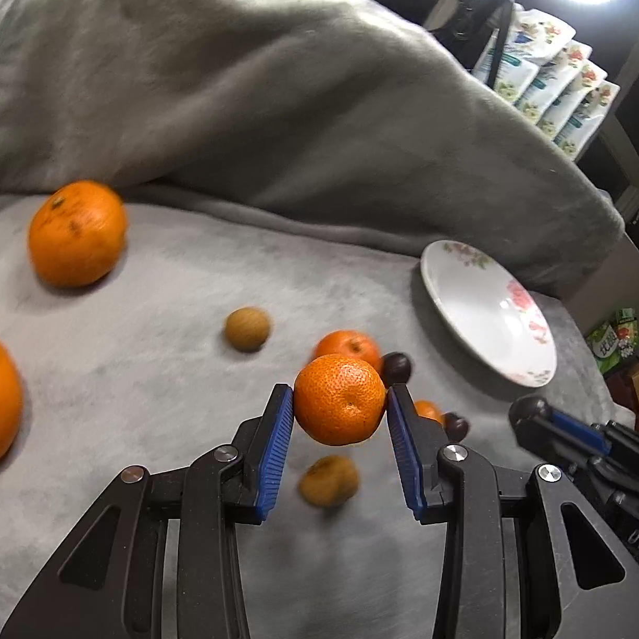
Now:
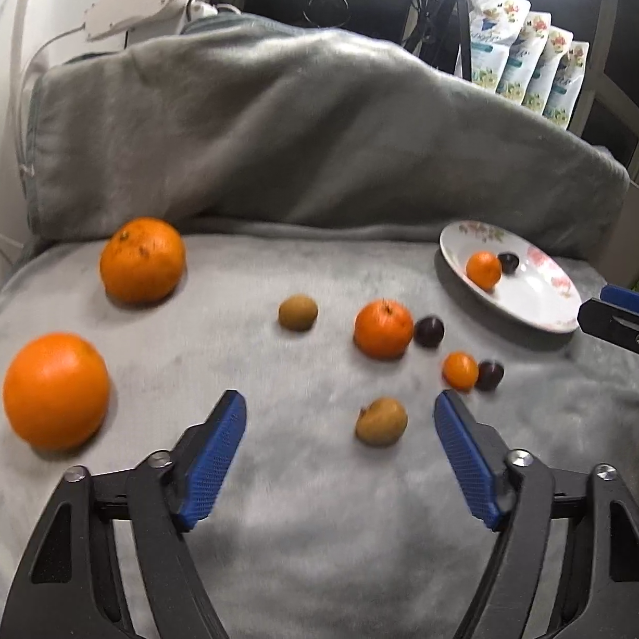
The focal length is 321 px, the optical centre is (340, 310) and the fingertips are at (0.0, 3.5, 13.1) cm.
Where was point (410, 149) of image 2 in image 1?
[414, 151]
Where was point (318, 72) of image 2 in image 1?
[332, 38]
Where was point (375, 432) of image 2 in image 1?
[322, 496]
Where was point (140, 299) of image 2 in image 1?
[66, 282]
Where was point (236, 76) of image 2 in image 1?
[232, 23]
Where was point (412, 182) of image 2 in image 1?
[406, 186]
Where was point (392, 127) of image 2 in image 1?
[400, 122]
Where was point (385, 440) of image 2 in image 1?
[332, 505]
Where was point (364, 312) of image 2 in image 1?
[327, 341]
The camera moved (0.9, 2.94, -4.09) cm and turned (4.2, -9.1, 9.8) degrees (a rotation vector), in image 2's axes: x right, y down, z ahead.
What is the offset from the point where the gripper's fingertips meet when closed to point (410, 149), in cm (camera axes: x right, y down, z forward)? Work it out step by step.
Match in image 1: (414, 151)
Lens distortion: too large to triangulate
Estimated depth ≈ 27.7 cm
Right of the camera ≈ 6.7 cm
Down from the camera ≈ -15.5 cm
From the fingertips = (right, down, depth) − fingertips = (6.7, -15.5, 27.7) − (0.0, 3.5, 13.1) = (6.7, -19.0, 14.6) cm
Between the fingers? no
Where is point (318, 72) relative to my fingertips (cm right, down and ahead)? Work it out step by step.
Match in image 1: (332, 38)
Lens distortion: too large to triangulate
Estimated depth ≈ 21.7 cm
Right of the camera ≈ -1.9 cm
Down from the camera ≈ -20.2 cm
From the fingertips = (right, down, depth) − fingertips = (-1.9, -20.2, 21.7) − (0.0, 3.5, 13.1) = (-1.9, -23.7, 8.6) cm
Between the fingers? no
